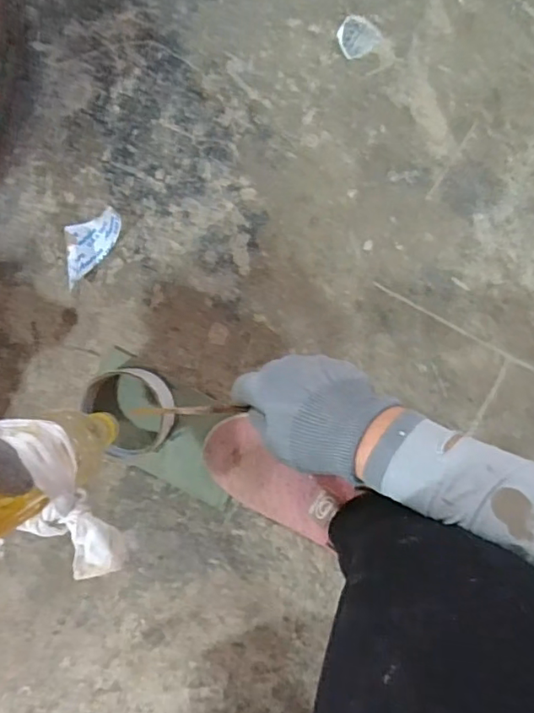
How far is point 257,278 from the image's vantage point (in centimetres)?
54.2

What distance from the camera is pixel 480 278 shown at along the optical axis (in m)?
0.54

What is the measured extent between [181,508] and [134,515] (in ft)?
0.16

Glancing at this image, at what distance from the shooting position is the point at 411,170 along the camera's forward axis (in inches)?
21.12

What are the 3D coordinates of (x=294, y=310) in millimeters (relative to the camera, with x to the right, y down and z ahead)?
(27, -44, 541)

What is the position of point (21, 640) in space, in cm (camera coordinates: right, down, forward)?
(-24.7, 28.5, 55.9)

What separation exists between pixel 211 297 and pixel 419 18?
33.0cm

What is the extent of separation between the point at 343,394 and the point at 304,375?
30 millimetres

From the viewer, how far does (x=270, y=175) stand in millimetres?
542

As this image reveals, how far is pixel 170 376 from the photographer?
1.787 feet

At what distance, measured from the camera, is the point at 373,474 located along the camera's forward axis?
32.0cm

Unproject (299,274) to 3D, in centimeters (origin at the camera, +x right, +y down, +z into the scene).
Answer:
(3.2, -7.8, 54.0)

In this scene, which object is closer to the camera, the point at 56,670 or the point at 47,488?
the point at 47,488

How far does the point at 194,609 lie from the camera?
552 mm

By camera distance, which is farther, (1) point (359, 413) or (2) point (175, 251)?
(2) point (175, 251)

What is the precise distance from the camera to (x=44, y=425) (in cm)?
37.4

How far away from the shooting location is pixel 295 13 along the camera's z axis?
0.54m

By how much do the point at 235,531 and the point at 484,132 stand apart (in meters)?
0.45

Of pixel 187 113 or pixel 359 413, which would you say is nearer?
pixel 359 413

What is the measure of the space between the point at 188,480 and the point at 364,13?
0.48 metres

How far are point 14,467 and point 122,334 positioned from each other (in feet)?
0.81
